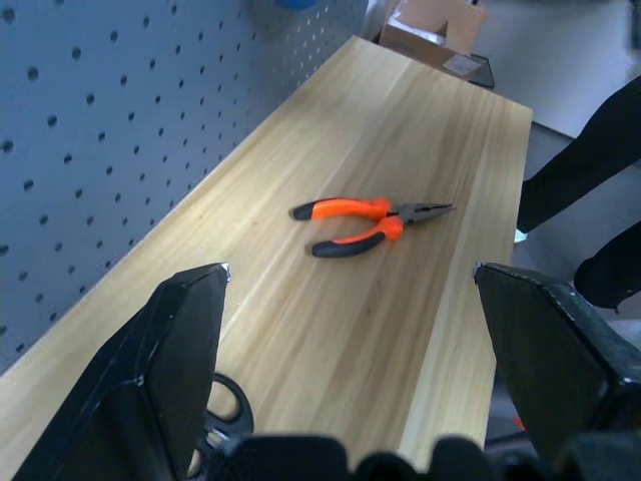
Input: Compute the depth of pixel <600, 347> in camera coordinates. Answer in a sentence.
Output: From the viewpoint of this photo, pixel <600, 347> is 0.064m away.
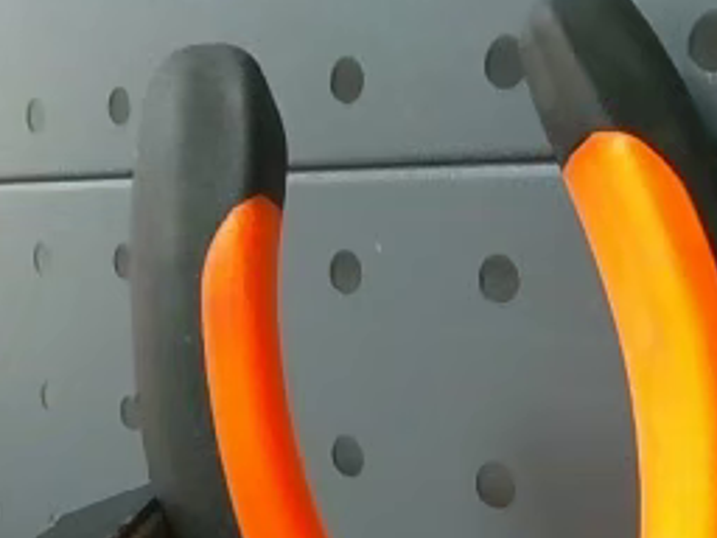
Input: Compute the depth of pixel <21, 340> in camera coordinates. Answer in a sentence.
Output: From the viewpoint of this photo, pixel <21, 340> is 0.199m away.
